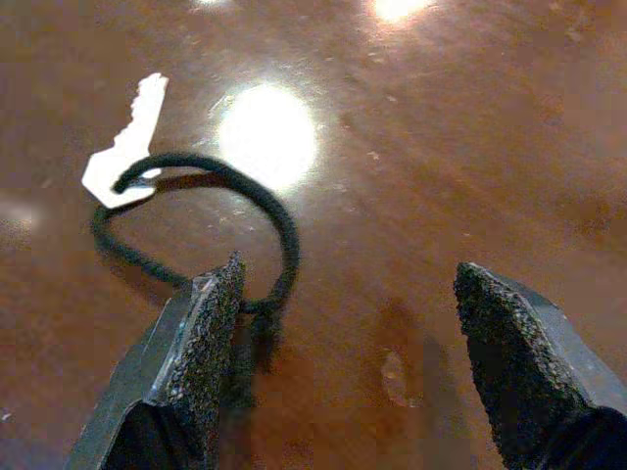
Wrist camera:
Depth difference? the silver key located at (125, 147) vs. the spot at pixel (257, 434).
0.9 in
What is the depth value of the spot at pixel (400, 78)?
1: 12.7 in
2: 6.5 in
2
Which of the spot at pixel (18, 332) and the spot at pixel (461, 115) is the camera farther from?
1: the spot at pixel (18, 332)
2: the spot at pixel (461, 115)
2
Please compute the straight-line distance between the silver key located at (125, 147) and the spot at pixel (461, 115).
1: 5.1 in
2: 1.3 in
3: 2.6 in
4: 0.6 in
1
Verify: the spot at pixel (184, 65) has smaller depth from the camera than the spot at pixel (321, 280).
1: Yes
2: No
2
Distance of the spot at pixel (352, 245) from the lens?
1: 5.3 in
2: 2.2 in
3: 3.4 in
1
